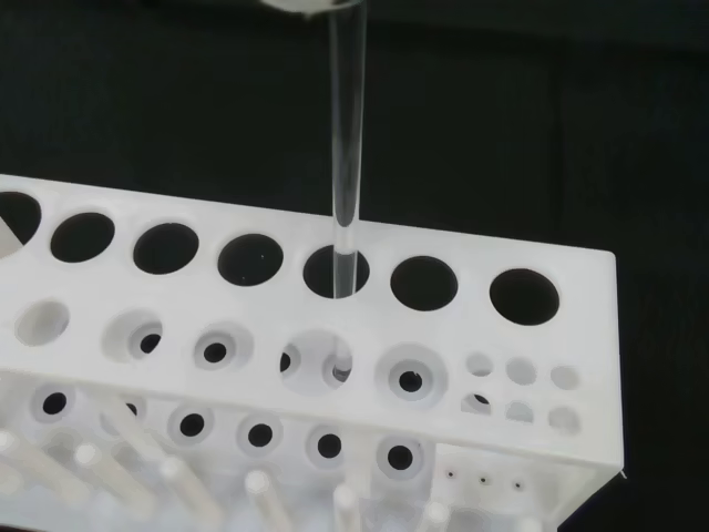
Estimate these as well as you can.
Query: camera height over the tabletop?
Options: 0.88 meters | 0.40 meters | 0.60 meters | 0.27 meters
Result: 0.27 meters
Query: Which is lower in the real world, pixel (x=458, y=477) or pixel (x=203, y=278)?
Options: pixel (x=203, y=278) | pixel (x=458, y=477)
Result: pixel (x=458, y=477)
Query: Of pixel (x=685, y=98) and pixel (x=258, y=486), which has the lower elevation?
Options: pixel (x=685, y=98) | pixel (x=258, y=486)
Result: pixel (x=685, y=98)
